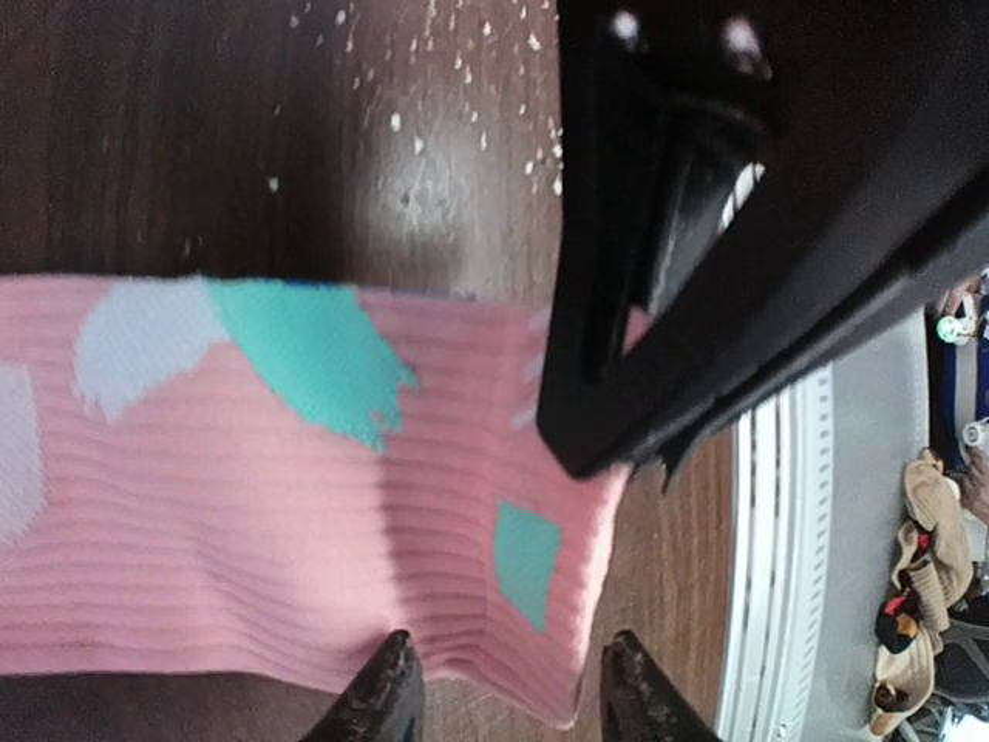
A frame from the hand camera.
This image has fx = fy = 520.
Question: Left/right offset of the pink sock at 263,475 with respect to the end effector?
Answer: left: 1.9 inches

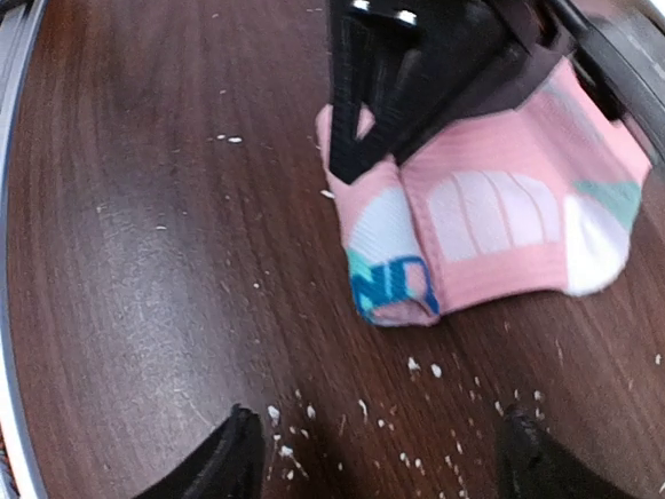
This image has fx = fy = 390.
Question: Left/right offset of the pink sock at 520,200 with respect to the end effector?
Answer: right: 2.4 inches

